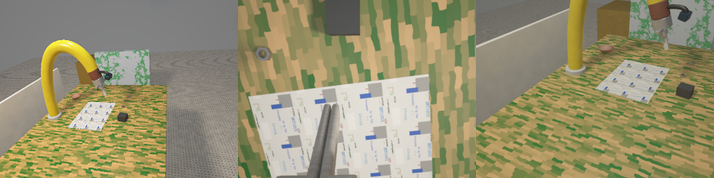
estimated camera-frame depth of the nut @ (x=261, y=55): 10.5 inches
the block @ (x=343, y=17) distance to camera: 8.7 inches
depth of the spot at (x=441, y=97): 10.9 inches
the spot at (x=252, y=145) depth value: 12.2 inches
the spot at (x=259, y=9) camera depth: 10.1 inches
